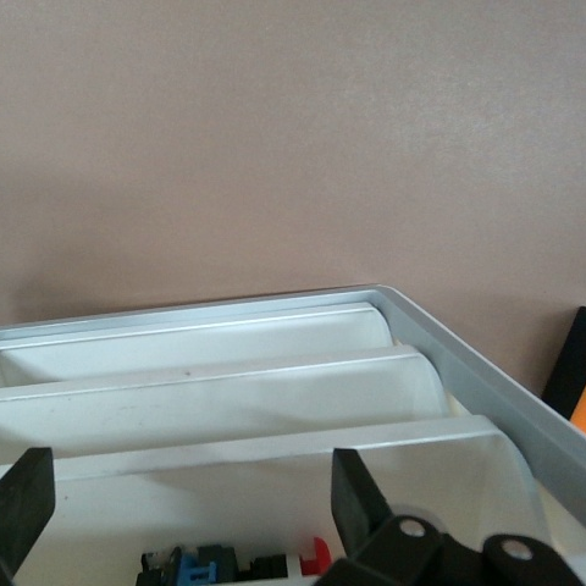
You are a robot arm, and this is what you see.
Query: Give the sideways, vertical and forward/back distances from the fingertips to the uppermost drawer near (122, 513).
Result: 0.030 m left, 0.025 m down and 0.020 m forward to reach the uppermost drawer near (122, 513).
